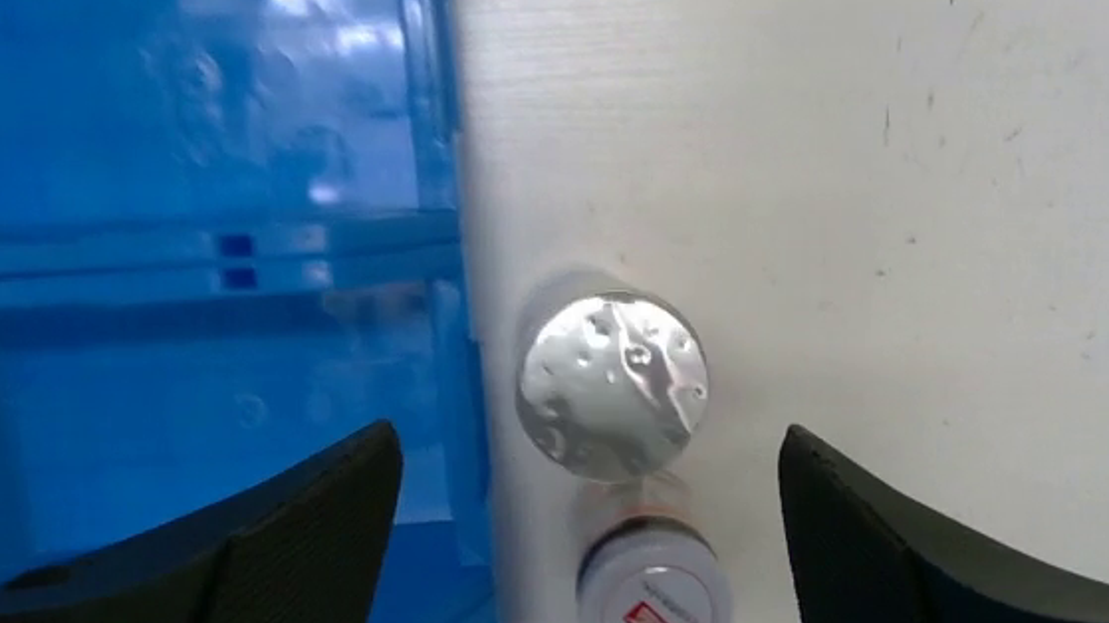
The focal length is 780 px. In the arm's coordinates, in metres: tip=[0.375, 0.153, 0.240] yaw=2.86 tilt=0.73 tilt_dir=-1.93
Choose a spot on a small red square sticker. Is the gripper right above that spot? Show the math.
Small red square sticker: pixel (643, 620)
Where the gripper would land: (580, 368)
Gap right in the picture ≈ 0.026 m
Gap up in the picture ≈ -0.110 m
Picture right, in the arm's axes = (cos(yaw), sin(yaw)) = (cos(2.86), sin(2.86)) = (-0.961, 0.278)
Picture up, in the arm's axes = (-sin(yaw), cos(yaw)) = (-0.278, -0.961)
Move = gap right * picture right + gap up * picture up = 0.026 * (-0.961, 0.278) + (-0.110) * (-0.278, -0.961) = (0.006, 0.113) m
Target = tip + move = (0.375, 0.153) + (0.006, 0.113) = (0.381, 0.266) m
Distance to move = sqrt(0.006^2 + 0.113^2) = 0.113 m
Lined up (within 0.02 m)? 0.113 >= 0.02, so no
